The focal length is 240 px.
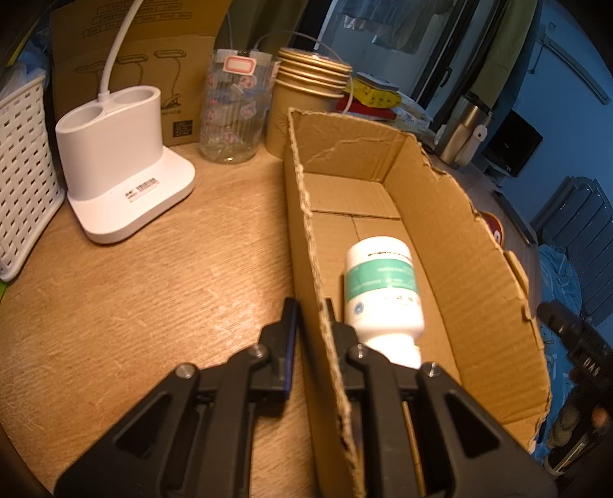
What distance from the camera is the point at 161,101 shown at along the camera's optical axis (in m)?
0.16

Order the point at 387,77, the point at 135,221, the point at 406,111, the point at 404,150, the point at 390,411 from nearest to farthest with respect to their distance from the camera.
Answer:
the point at 390,411 < the point at 135,221 < the point at 404,150 < the point at 406,111 < the point at 387,77

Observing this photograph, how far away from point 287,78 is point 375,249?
0.541ft

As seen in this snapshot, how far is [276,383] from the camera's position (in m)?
0.07

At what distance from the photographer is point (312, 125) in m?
0.18

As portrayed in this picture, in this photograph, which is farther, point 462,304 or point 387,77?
point 387,77

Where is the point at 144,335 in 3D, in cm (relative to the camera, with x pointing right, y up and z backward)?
(-8.5, -4.6, -9.7)

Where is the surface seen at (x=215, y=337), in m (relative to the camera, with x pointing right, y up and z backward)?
(-0.047, -0.047, -0.111)

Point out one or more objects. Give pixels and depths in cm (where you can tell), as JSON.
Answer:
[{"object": "gold canister", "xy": [306, 95], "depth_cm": 17.7}, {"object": "open cardboard box", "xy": [478, 268], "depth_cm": 12.8}, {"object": "white basket", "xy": [23, 172]}, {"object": "glass jar", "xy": [235, 107]}, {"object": "green label", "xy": [381, 275], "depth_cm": 11.3}]

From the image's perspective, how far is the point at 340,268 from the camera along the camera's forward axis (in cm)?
16.0

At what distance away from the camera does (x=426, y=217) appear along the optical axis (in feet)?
0.59

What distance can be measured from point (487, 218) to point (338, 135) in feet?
0.57

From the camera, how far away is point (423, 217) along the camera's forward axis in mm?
184

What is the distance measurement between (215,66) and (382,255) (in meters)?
0.18

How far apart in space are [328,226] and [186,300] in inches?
4.61

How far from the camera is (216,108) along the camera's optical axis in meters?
0.16

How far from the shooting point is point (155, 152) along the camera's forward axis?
15.6cm

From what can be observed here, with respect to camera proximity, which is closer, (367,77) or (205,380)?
(205,380)
